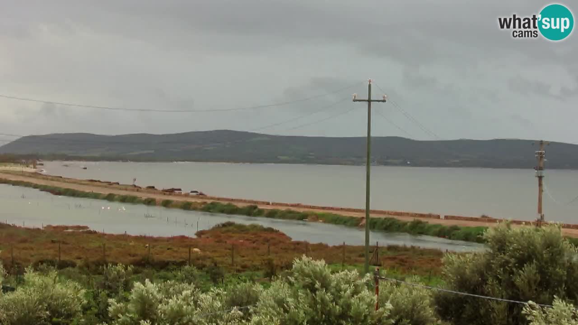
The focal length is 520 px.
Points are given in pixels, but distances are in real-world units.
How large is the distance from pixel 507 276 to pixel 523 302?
1.98 m

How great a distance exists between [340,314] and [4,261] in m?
31.1

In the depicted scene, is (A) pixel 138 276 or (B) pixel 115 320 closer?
(B) pixel 115 320

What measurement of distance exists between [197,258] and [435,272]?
18.9 meters

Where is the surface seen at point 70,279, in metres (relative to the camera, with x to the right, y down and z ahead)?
(-12.20, 6.52, 28.98)

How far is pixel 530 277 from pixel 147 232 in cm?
6449

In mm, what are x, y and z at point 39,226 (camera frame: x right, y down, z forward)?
(-35273, 9081, 73188)

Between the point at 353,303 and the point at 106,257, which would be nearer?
the point at 353,303

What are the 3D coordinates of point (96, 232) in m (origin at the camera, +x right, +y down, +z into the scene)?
(-24.31, 8.83, 65.62)

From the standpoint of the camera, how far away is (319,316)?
12820 millimetres

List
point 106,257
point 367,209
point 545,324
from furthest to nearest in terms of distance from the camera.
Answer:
point 106,257 → point 367,209 → point 545,324

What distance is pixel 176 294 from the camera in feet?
57.7

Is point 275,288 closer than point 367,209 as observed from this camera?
Yes

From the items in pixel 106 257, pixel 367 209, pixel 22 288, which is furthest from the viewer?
pixel 106 257

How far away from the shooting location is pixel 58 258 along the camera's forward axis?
122 feet

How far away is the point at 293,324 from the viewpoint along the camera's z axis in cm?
1283

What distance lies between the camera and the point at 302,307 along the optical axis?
1293 cm

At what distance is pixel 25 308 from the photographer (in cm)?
1686

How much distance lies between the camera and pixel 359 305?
1285 centimetres

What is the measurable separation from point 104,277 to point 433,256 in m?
37.9

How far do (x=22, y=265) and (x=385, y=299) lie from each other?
89.7 feet

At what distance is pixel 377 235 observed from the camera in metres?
79.1

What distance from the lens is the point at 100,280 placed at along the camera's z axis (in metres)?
26.6
